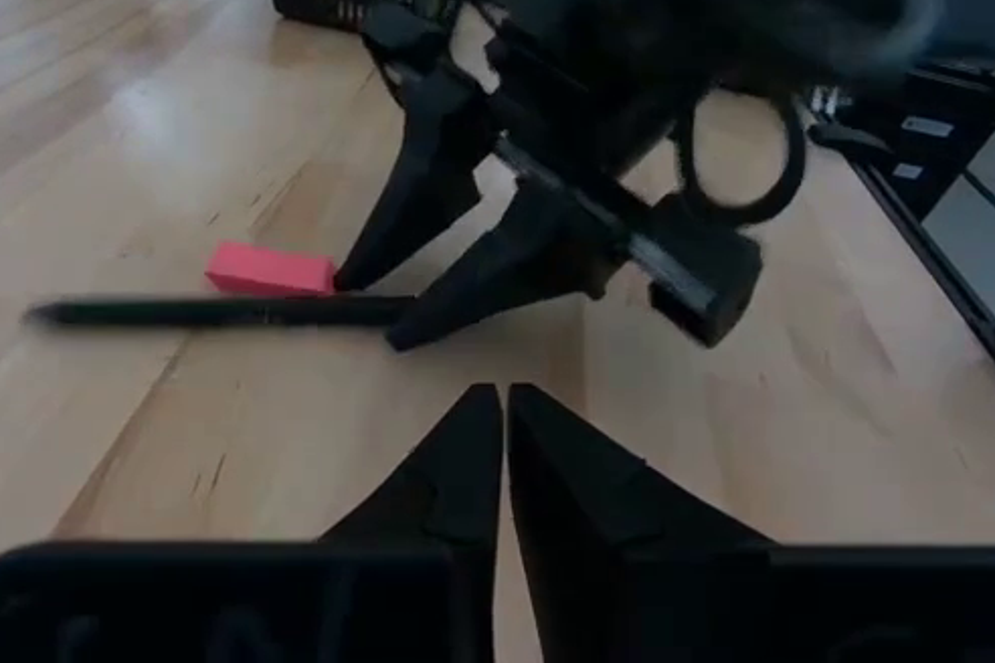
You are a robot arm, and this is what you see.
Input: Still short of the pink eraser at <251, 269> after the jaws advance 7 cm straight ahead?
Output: yep
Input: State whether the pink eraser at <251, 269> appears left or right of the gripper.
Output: left
